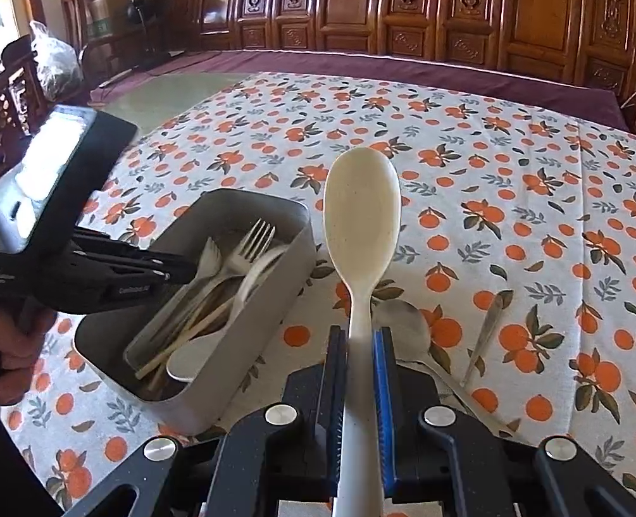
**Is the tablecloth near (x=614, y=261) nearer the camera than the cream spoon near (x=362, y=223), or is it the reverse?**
The cream spoon.

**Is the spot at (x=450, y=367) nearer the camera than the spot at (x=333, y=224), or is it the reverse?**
The spot at (x=333, y=224).

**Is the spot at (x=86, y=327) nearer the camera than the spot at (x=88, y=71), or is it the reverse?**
The spot at (x=86, y=327).

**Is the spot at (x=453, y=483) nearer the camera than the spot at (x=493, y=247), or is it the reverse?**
The spot at (x=453, y=483).

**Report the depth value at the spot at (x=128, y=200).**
Approximately 48.6 cm.

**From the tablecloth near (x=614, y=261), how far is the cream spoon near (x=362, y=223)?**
Approximately 31.8 cm.

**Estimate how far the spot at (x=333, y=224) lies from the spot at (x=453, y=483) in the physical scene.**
Approximately 11.1 cm.

